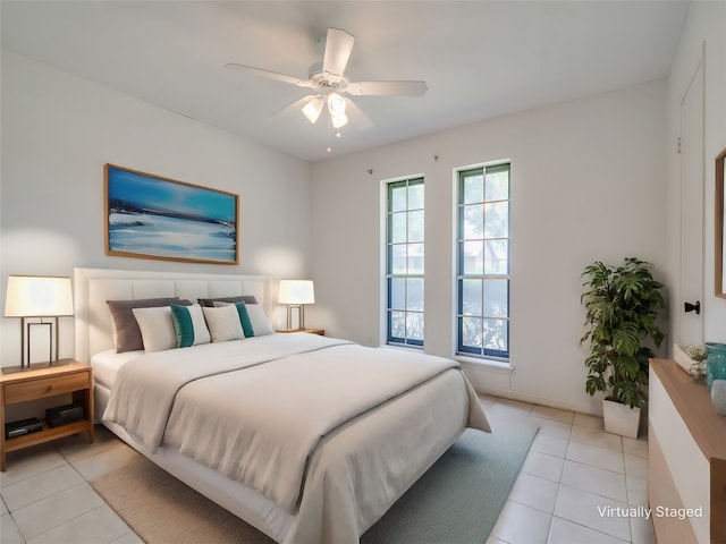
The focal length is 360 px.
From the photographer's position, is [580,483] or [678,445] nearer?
[678,445]

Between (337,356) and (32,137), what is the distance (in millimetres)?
2875

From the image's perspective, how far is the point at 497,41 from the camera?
246 cm

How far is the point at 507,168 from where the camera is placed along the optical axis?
376 centimetres

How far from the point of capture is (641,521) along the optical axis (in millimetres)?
1840

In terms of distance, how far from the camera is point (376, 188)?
455 cm

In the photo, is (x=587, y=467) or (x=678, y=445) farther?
(x=587, y=467)

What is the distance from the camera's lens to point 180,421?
191 centimetres

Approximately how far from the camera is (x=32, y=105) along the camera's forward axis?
2723 mm

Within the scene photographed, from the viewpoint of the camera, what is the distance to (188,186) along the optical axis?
146 inches

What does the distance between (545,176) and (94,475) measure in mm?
4278

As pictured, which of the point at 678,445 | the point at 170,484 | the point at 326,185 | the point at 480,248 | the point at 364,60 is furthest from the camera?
the point at 326,185

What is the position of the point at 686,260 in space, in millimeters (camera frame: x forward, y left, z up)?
(2271, -2071, 76)

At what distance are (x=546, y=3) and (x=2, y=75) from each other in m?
3.75

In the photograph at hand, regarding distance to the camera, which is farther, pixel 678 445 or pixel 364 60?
pixel 364 60

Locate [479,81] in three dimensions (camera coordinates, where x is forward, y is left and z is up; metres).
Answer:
(2.97, -0.97, 1.60)

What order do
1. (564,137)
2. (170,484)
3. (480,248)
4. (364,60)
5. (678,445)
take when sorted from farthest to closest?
(480,248) → (564,137) → (364,60) → (170,484) → (678,445)

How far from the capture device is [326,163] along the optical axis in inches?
198

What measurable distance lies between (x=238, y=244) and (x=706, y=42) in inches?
161

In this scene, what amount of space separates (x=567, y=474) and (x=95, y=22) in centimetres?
424

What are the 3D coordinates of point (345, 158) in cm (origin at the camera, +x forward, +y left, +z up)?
(484, 24, 155)

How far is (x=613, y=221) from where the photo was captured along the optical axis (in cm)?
312

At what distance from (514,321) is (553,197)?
1.27 metres
